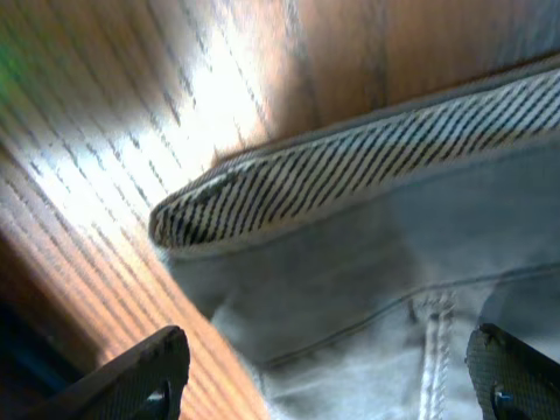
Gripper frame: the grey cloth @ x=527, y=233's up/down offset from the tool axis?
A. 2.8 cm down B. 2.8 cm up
B
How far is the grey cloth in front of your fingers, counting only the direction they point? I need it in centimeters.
0.7 cm.
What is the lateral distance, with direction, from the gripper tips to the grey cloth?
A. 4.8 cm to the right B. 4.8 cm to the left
A
